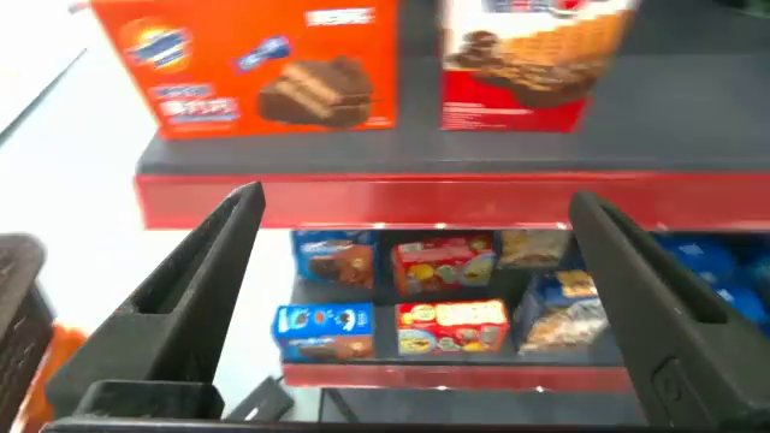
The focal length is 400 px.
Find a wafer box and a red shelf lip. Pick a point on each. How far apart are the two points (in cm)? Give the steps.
Wafer box: pixel (527, 47), depth ≈ 22.6 cm
Red shelf lip: pixel (452, 200), depth ≈ 25.6 cm
Offset across the image ≈ 9.3 cm
Depth offset = 25.6 - 22.6 = 3.0 cm
Straight-line distance = sqrt(offset across the image^2 + depth offset^2) = sqrt(9.3^2 + 3.0^2) = 9.8 cm
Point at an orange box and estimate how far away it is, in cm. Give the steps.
Position in the image: (247, 66)
Edge pixels: (128, 69), (395, 69)
Span in the image = 395 - 128 = 267 px
True span ≈ 15.8 cm
Distance from the camera = focal length * true span / span in the image = 400 * 15.8 / 267 = 23.7 cm
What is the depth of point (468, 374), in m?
0.532
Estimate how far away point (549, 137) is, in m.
0.270
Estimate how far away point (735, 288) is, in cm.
49.6
